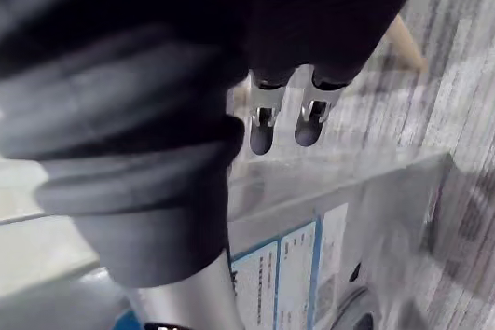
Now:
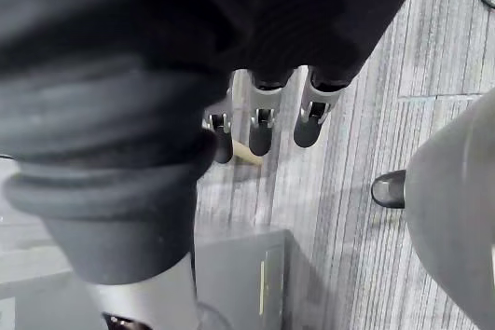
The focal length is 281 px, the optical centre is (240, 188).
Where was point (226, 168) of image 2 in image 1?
[368, 75]
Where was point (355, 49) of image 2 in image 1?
on the gripper
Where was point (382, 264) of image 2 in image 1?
out of view
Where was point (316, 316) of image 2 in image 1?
[467, 249]
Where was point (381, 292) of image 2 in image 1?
out of view
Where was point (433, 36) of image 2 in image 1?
out of view
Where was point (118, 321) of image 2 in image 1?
on the gripper
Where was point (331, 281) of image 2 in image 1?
out of view
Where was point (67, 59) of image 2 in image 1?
on the gripper
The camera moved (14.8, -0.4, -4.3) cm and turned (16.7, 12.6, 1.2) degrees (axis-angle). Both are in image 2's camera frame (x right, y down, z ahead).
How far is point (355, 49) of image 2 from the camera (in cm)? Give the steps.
Match in image 1: it moves with the camera, so can't triangulate
Estimated depth ≈ 8.5 cm
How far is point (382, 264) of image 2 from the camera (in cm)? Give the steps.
Match in image 1: out of view, so can't triangulate
Estimated depth ≈ 53.1 cm
